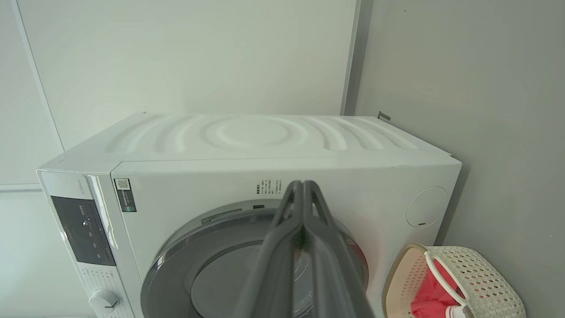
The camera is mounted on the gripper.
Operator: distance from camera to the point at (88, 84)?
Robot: 90.5 cm
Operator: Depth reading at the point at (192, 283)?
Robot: 49.9 cm
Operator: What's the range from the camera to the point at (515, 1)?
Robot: 44.7 cm
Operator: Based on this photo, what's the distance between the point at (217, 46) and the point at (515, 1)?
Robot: 81.7 cm
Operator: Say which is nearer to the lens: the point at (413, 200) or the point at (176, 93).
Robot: the point at (413, 200)
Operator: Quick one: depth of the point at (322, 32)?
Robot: 92.1 cm
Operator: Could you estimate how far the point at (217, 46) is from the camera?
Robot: 91.2 cm
